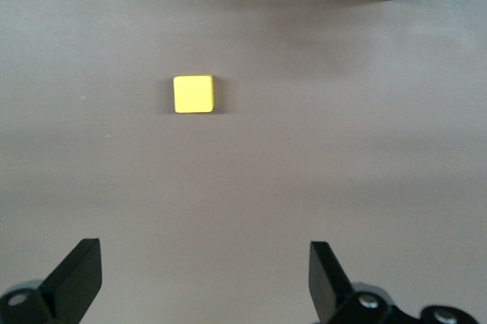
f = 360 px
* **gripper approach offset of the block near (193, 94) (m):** 0.328
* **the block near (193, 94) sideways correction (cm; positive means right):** -3.8
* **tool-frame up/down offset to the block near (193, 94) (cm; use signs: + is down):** -5.8
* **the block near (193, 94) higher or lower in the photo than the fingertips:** higher
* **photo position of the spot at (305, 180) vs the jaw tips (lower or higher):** higher
